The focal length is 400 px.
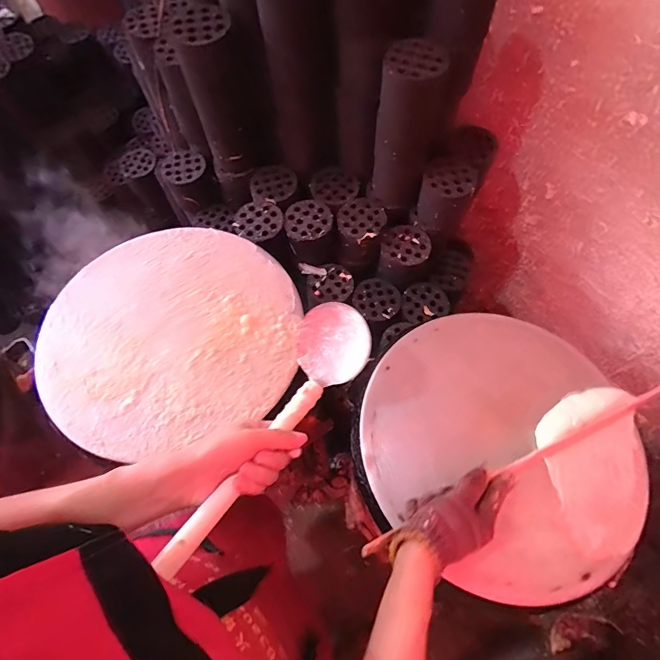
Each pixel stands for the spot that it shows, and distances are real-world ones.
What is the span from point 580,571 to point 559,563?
24 millimetres

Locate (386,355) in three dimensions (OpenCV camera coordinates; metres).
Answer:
(0.084, 0.038, 0.595)

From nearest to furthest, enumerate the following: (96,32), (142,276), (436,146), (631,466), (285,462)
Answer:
(285,462) < (631,466) < (142,276) < (436,146) < (96,32)

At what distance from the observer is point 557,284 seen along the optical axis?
3.241ft

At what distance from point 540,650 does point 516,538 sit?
0.201m

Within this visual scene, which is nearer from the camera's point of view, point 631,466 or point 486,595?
point 486,595

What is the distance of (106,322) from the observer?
22.96 inches

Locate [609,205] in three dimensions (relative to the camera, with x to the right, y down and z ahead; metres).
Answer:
(0.550, -0.245, 0.789)

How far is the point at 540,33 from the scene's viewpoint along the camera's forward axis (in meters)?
0.719

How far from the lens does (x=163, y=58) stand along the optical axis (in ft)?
2.430

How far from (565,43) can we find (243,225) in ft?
2.157

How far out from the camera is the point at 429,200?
78.2 cm

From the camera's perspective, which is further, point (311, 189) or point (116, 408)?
point (311, 189)

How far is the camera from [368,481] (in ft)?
1.687

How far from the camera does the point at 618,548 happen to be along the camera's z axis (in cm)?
48.0

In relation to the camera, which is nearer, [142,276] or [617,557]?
[617,557]

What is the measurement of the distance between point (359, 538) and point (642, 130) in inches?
44.30

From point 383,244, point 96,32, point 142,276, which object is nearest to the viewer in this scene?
point 142,276

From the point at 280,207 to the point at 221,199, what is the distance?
17.4 centimetres

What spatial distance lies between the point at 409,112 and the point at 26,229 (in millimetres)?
557

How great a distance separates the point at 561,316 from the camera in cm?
102.7

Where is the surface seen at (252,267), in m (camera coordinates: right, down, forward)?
(-0.124, -0.099, 0.640)

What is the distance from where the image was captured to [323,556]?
114.2 cm
